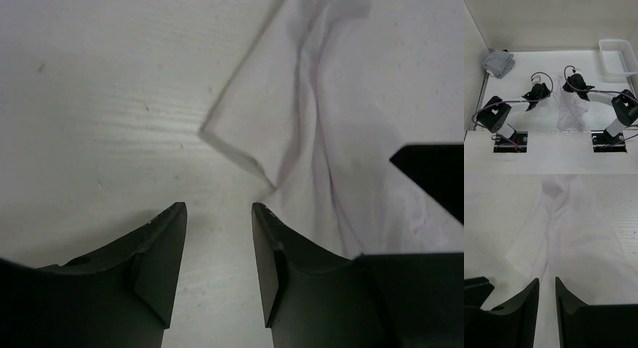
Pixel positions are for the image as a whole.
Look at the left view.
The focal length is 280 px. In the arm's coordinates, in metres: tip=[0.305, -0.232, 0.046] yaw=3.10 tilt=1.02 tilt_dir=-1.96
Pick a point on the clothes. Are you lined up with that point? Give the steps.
Clothes: at (312, 137)
Spot straight below the gripper: (192, 206)
Error right in the picture ≈ 0.102 m
Error up in the picture ≈ 0.052 m
Picture right, in the arm's axes = (cos(yaw), sin(yaw)) = (cos(3.10), sin(3.10)) = (-0.999, 0.042)
Picture up, in the arm's axes = (-sin(yaw), cos(yaw)) = (-0.042, -0.999)
Move = error right * picture right + error up * picture up = 0.102 * (-0.999, 0.042) + 0.052 * (-0.042, -0.999) = (-0.104, -0.048) m
Target = tip + move = (0.305, -0.232) + (-0.104, -0.048) = (0.201, -0.280) m
Length of the move = sqrt((-0.104)^2 + (-0.048)^2) = 0.115 m
Lined up (within 0.02 m)? 0.115 >= 0.02, so no
